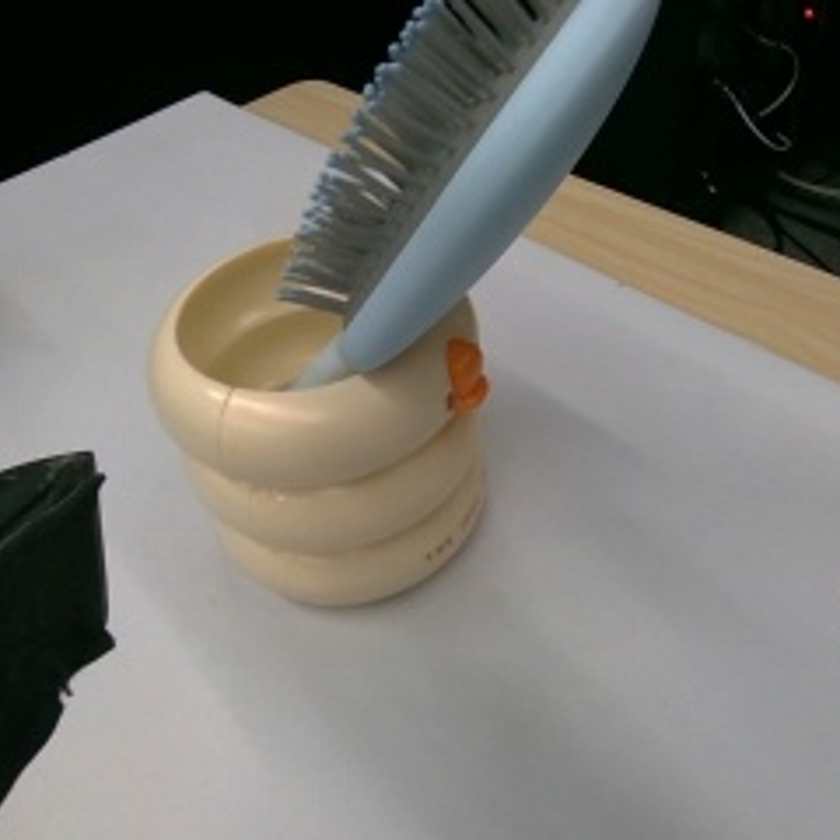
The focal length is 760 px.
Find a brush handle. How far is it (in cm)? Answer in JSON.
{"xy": [540, 131], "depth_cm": 12.8}
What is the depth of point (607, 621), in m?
0.253
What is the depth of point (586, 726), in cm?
23.0
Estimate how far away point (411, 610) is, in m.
0.265
